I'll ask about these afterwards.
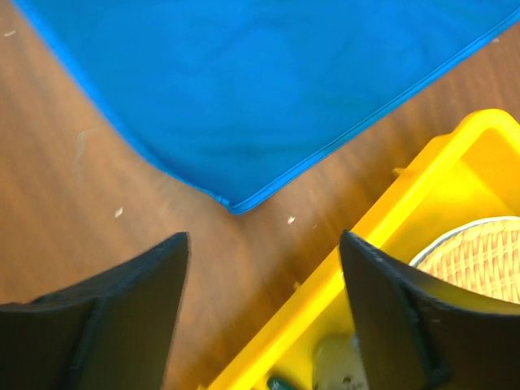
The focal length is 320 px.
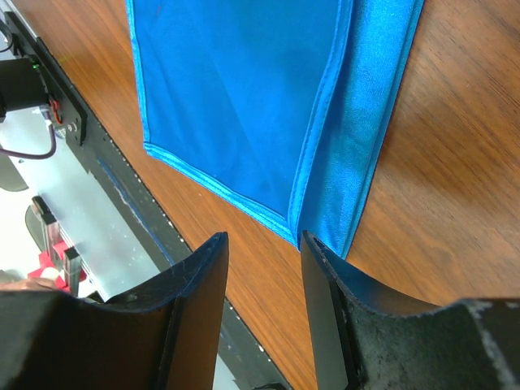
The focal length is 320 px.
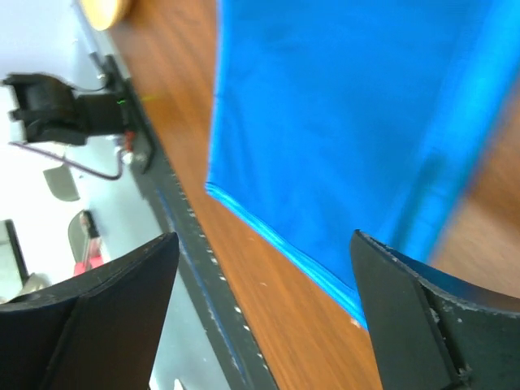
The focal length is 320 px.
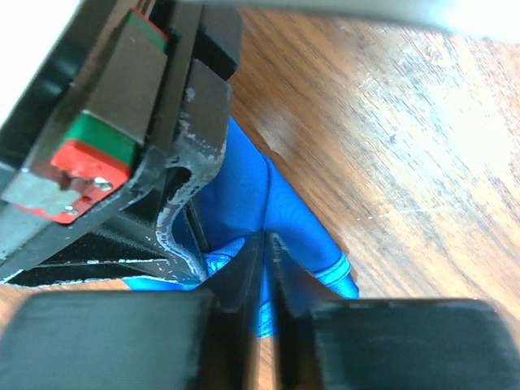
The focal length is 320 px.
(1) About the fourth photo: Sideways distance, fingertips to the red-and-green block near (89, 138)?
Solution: Maybe 18 millimeters to the left.
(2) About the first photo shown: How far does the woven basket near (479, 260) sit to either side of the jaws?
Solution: Just about 167 millimeters to the right.
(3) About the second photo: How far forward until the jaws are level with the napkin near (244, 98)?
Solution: The napkin near (244, 98): 116 millimeters.
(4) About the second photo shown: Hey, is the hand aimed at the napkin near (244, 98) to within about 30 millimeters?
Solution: yes
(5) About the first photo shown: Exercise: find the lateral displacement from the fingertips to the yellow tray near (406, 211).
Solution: Around 94 millimeters to the right.
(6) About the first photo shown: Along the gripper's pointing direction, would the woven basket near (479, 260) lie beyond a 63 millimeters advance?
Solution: no
